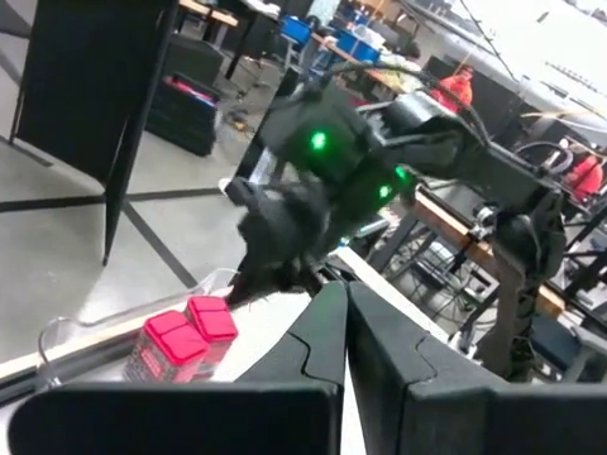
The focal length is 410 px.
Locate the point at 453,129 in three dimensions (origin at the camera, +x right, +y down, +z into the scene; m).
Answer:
(0.126, -0.082, 0.341)

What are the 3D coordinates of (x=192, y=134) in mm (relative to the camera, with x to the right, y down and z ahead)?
(-868, -729, 3236)

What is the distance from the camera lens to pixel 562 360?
1942 mm

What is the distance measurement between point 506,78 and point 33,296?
4701 millimetres

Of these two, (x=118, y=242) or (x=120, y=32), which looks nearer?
(x=120, y=32)

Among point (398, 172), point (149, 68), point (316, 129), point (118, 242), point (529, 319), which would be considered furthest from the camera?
point (118, 242)

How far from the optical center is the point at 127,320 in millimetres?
542

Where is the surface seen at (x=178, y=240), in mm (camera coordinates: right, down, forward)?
(-672, 72, 2223)

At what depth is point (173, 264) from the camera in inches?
80.54

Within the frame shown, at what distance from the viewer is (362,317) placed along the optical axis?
8.3 centimetres

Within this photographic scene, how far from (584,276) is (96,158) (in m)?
2.23

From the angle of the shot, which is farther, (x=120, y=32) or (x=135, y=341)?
(x=120, y=32)

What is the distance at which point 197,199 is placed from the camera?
2.70 m

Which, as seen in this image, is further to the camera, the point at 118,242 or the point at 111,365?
the point at 118,242

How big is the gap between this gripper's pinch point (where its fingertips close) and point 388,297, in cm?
81.8

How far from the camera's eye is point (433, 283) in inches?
103.81

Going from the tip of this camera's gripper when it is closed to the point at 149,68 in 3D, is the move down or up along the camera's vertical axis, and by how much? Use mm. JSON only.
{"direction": "up", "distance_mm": 601}

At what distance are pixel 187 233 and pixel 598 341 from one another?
211.2 cm

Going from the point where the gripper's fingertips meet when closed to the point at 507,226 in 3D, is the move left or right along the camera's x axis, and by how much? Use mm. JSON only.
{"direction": "right", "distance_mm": 236}

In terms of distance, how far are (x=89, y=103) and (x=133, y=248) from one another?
27.23 inches

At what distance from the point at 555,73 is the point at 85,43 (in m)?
4.34

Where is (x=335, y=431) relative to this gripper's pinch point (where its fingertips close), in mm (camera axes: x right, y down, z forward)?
(-9, -1, -71)

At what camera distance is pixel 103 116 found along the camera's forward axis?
1.86 metres

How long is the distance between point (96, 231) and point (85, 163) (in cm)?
34.7

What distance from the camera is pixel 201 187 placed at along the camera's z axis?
9.321 feet

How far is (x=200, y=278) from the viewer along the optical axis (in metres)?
2.05

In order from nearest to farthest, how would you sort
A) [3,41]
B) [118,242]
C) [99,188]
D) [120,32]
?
[120,32] → [118,242] → [99,188] → [3,41]
